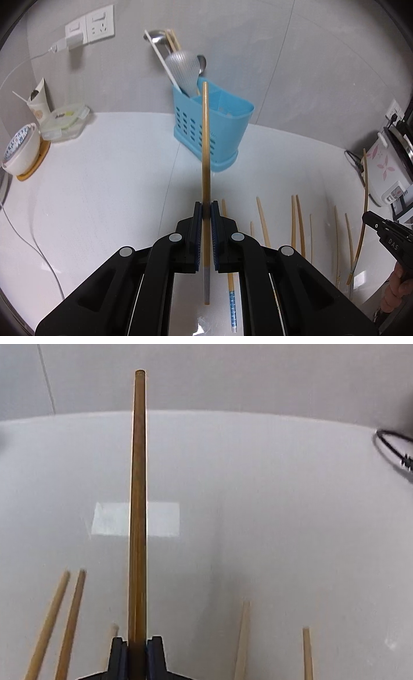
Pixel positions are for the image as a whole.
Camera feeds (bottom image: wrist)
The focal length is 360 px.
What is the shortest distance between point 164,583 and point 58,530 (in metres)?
0.11

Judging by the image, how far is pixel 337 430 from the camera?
0.43 m

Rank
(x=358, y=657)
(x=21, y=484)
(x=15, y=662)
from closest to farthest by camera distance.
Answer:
(x=15, y=662)
(x=358, y=657)
(x=21, y=484)

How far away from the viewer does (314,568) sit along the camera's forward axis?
0.29 meters

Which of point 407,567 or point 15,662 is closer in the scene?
point 15,662

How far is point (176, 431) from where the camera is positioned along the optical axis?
395mm

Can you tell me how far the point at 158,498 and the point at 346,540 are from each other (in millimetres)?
181

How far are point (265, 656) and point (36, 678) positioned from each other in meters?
0.17

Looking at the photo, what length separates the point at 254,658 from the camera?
239mm

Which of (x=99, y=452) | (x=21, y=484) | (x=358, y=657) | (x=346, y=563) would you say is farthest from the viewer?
(x=99, y=452)

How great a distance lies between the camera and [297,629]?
0.26 m

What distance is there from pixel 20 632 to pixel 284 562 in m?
0.22

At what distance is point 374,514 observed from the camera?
344 millimetres

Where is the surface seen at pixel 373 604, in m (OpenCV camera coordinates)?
(0.147, 0.072, 0.277)

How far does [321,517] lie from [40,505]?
0.27 meters

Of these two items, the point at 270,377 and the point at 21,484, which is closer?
the point at 21,484

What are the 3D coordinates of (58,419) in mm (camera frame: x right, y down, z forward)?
(-176, -118, 403)

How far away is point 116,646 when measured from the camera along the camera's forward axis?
107 millimetres

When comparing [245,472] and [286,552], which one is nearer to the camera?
[286,552]

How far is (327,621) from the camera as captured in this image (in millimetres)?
263

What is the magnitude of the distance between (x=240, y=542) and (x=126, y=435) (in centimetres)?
18.0

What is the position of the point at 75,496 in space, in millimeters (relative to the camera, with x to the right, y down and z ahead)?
(-122, -16, 323)

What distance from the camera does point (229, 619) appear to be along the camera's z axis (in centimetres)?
25.8
